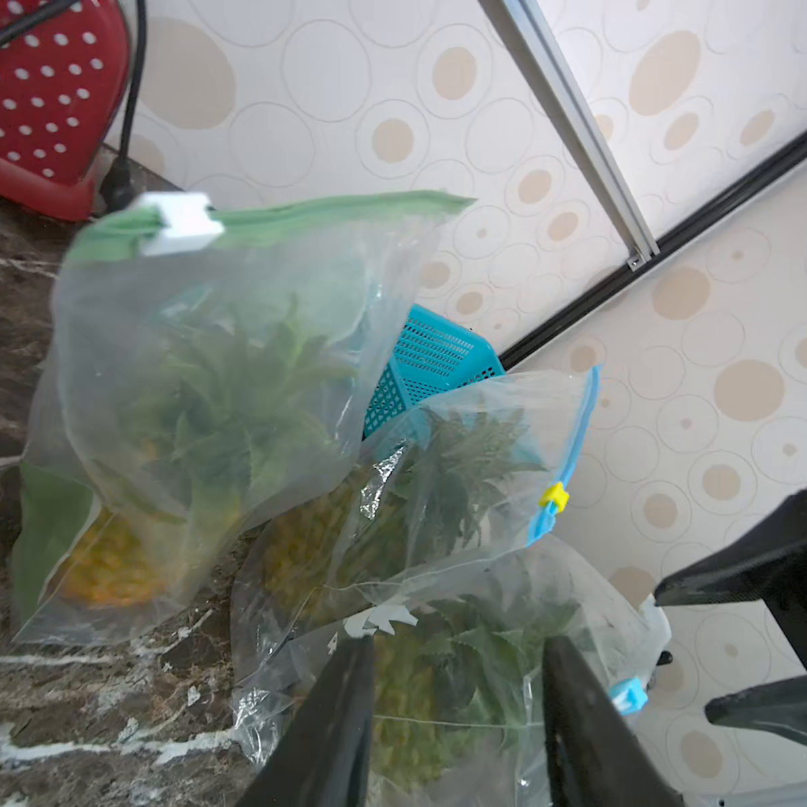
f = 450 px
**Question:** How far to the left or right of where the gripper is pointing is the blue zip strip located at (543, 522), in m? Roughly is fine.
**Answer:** Approximately 0.04 m right.

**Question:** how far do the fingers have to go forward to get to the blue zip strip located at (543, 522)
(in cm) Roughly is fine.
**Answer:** 9 cm more.

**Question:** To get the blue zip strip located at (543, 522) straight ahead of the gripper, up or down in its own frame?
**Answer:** The gripper should go down.

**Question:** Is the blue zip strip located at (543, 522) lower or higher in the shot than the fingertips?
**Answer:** The blue zip strip located at (543, 522) is higher in the shot.

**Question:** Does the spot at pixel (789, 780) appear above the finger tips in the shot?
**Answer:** No.

